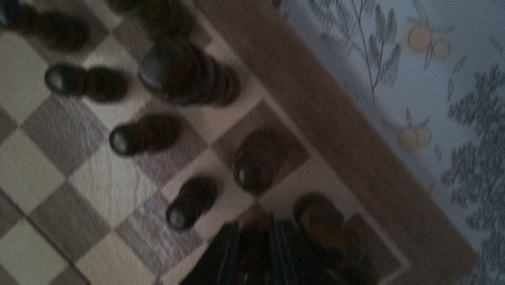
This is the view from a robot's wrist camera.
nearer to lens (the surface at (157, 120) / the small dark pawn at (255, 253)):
small dark pawn at (255, 253)
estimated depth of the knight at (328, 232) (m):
0.077
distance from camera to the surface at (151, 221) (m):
0.114
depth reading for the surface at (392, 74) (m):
0.121
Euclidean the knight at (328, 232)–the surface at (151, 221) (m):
0.078
